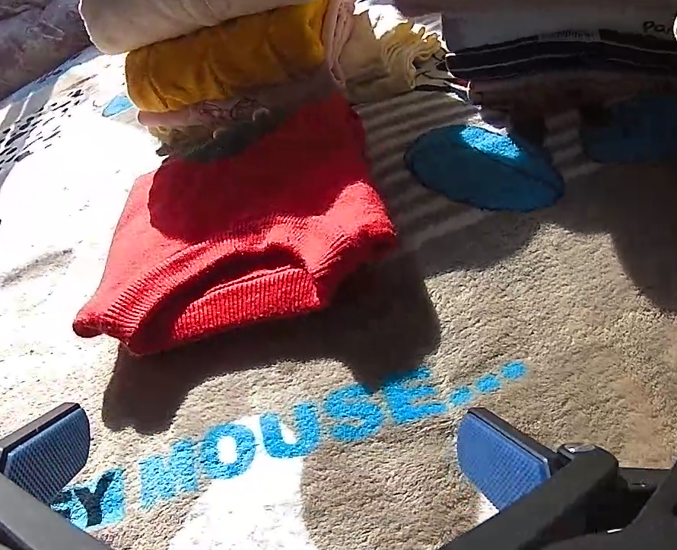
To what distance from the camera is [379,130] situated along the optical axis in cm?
43.0

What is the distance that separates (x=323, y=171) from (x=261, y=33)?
0.17 metres

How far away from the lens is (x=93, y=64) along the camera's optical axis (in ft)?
3.45

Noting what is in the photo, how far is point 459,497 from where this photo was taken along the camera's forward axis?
0.20 m

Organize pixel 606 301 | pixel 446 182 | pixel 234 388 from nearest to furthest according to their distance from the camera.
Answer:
pixel 606 301, pixel 234 388, pixel 446 182

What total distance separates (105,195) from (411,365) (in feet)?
1.24

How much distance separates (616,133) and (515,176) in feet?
0.27

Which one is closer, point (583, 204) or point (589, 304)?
point (589, 304)

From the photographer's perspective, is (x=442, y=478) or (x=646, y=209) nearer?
(x=442, y=478)

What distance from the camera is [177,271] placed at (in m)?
0.31

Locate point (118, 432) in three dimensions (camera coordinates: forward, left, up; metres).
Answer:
(0.283, 0.118, -0.086)

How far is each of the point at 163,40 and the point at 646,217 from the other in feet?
1.31

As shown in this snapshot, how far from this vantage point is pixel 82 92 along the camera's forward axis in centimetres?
90.3

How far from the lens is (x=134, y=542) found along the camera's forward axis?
231mm

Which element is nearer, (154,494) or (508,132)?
(154,494)

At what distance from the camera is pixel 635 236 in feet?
0.87

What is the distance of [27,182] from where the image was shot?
62.1cm

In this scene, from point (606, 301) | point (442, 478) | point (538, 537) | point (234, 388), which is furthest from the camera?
point (234, 388)

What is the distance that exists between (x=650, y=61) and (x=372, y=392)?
1.007 feet

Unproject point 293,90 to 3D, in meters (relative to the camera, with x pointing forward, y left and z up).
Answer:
(0.459, 0.036, 0.155)

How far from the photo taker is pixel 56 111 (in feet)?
2.88

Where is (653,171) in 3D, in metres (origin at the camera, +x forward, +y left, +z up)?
(0.293, -0.187, 0.060)

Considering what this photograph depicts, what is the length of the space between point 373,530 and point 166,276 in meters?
0.18
